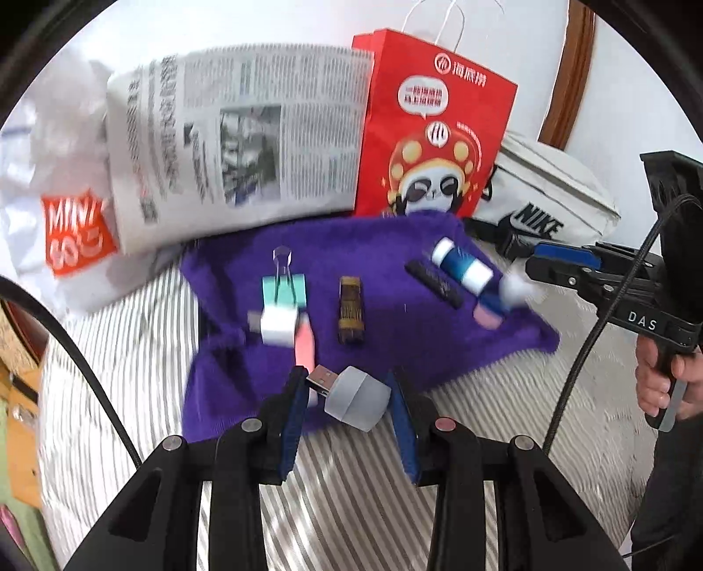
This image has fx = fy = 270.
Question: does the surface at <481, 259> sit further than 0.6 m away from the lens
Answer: No

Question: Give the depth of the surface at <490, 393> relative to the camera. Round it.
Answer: 0.22 m

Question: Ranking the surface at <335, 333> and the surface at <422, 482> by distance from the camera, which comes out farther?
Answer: The surface at <335, 333>

